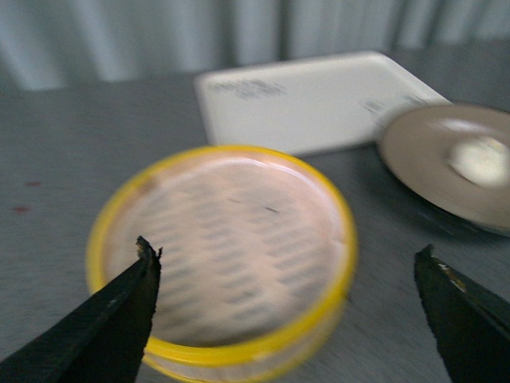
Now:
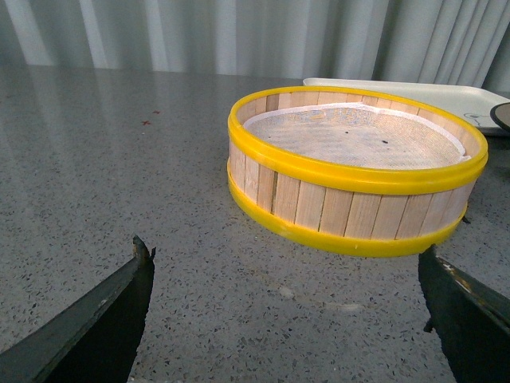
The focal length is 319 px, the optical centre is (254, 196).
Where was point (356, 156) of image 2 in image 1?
[244, 247]
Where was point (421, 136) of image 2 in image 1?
[309, 197]
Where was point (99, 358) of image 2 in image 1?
on the gripper
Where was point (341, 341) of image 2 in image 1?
out of view
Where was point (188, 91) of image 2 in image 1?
[71, 123]
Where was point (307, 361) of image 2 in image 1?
out of view
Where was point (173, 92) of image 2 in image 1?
[53, 129]
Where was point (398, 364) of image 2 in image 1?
out of view
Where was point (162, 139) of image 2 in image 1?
[44, 235]
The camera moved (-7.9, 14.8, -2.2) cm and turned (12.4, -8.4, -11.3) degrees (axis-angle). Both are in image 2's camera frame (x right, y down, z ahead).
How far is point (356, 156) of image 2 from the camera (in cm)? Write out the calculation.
Match in image 1: (244, 247)
Lens distortion: small
Without the rotation = (244, 247) rotated by (-12.4, 8.4, 11.3) degrees = (274, 323)
Disparity in y = 323 − 156 = 167 px
Pixels from centre = 323 − 196 = 127 px
Depth = (focal length × move down − pixels from centre × move ahead) / disparity = (319 × 14.8 − 127 × (-2.2)) / 167 = (4721.2 − (-279.4)) / 167 = 5000.6 / 167 = 29.9 cm
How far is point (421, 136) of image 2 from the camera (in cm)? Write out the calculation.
Match in image 1: (309, 197)
Lens distortion: small
Without the rotation = (309, 197) rotated by (-12.4, 8.4, 11.3) degrees = (353, 285)
Disparity in y = 285 − 136 = 149 px
Pixels from centre = 285 − 196 = 89 px
Depth = (focal length × move down − pixels from centre × move ahead) / disparity = (319 × 14.8 − 89 × (-2.2)) / 149 = (4721.2 − (-195.8)) / 149 = 4917 / 149 = 33.0 cm
